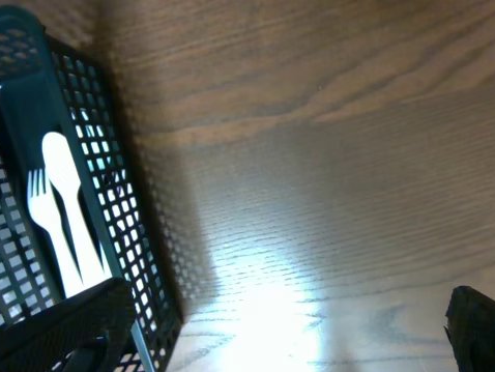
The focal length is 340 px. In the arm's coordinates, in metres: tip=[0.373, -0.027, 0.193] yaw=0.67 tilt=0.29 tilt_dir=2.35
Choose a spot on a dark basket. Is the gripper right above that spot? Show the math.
Dark basket: at (34, 87)
Where the gripper would land: (296, 191)
Error right in the image: about -0.228 m
Error up in the image: about 0.090 m
Image right, in the arm's axes = (cos(yaw), sin(yaw)) = (cos(0.67), sin(0.67)) = (0.784, 0.621)
Image up, in the arm's axes = (-sin(yaw), cos(yaw)) = (-0.621, 0.784)
Move = error right * image right + error up * image up = -0.228 * (0.784, 0.621) + 0.090 * (-0.621, 0.784) = (-0.235, -0.071) m
New position = tip + move = (0.373, -0.027) + (-0.235, -0.071) = (0.138, -0.098) m
Length of the move = sqrt((-0.235)^2 + (-0.071)^2) = 0.245 m
Lined up (within 0.02 m)? 0.245 >= 0.02, so no
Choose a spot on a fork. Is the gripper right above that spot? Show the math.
Fork: at (44, 208)
Where the gripper would land: (296, 191)
Error right in the image: about -0.226 m
Error up in the image: about -0.016 m
Image right, in the arm's axes = (cos(yaw), sin(yaw)) = (cos(0.67), sin(0.67)) = (0.784, 0.621)
Image up, in the arm's axes = (-sin(yaw), cos(yaw)) = (-0.621, 0.784)
Move = error right * image right + error up * image up = -0.226 * (0.784, 0.621) + (-0.016) * (-0.621, 0.784) = (-0.167, -0.153) m
New position = tip + move = (0.373, -0.027) + (-0.167, -0.153) = (0.206, -0.180) m
Length of the move = sqrt((-0.167)^2 + (-0.153)^2) = 0.226 m
Lined up (within 0.02 m)? 0.226 >= 0.02, so no
